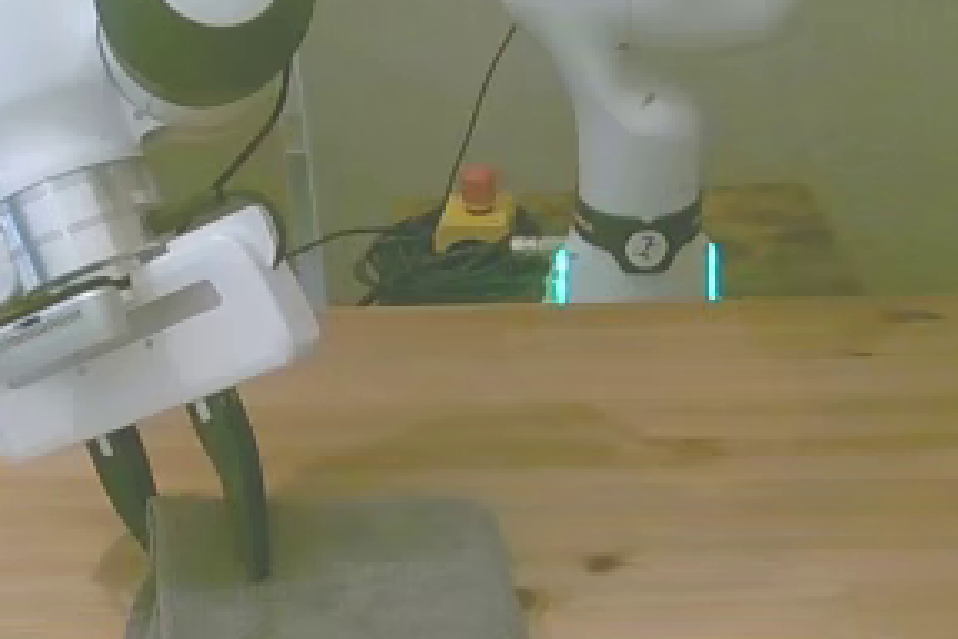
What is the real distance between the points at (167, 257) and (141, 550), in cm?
16.3
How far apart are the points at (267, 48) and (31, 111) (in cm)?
13.0
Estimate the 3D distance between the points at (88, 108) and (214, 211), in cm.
8.1
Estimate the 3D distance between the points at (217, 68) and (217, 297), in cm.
11.4
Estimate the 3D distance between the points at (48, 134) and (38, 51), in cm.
4.0
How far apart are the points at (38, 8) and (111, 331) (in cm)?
16.1
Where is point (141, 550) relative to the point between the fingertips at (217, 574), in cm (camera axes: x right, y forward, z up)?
-4.1, 0.0, 1.2
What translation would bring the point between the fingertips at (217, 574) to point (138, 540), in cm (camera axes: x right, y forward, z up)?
-4.3, 0.0, 1.8
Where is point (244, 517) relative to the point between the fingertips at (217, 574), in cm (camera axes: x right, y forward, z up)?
1.8, -2.7, 3.3
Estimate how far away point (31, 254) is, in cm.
64.2
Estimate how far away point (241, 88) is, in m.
0.597
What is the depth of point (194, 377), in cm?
65.6
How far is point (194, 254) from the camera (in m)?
0.639
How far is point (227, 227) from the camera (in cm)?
63.9
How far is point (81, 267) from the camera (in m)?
0.639
